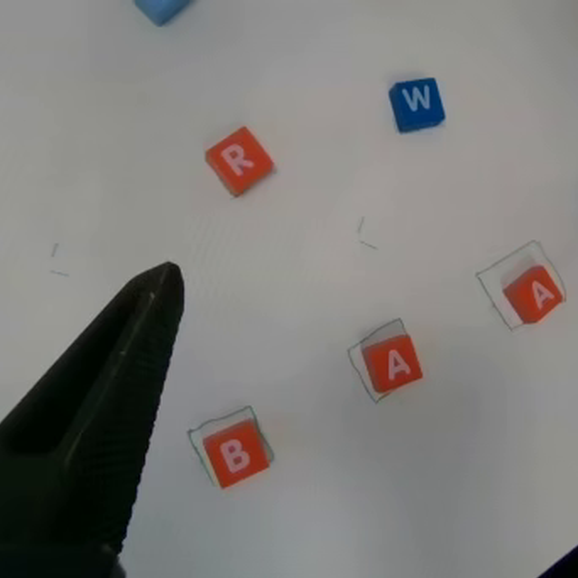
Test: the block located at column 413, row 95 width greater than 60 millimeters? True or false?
false
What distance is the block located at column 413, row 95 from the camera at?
~361 millimeters
